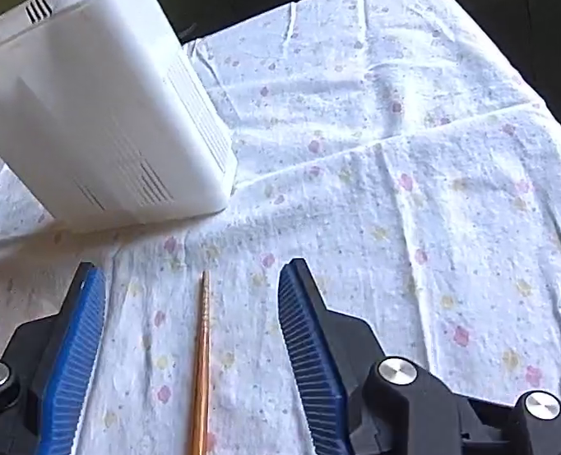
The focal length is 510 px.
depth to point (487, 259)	23.1 cm
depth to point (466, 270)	23.1 cm
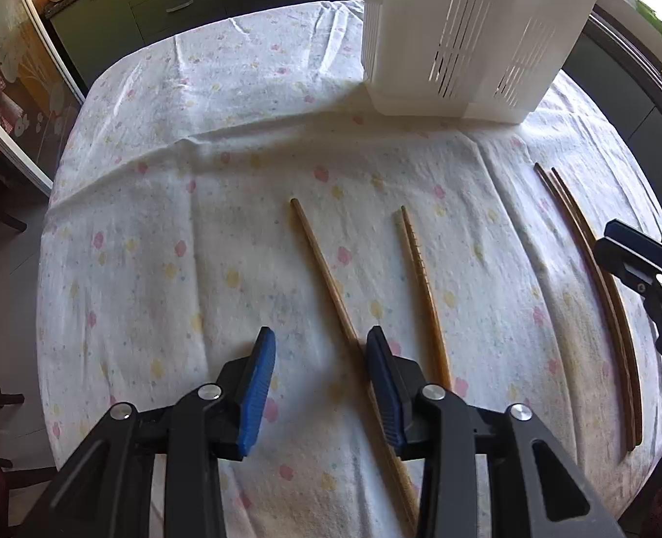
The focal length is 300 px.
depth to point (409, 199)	15.6 cm
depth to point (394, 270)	14.1 cm
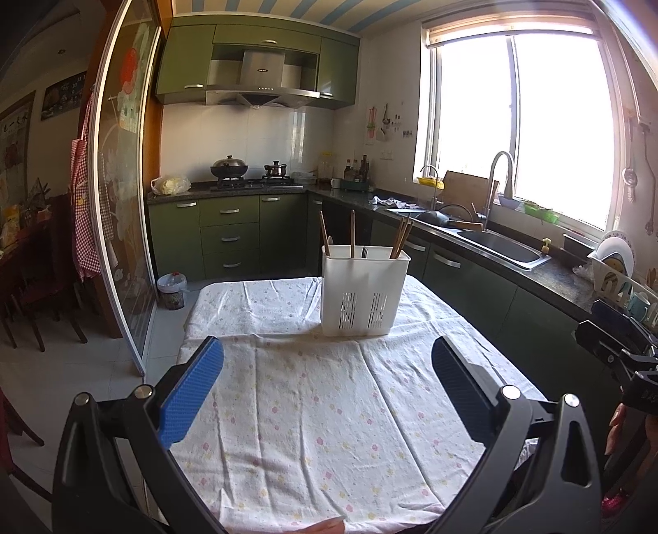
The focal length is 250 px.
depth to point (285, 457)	23.1 cm
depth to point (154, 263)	170.2 cm
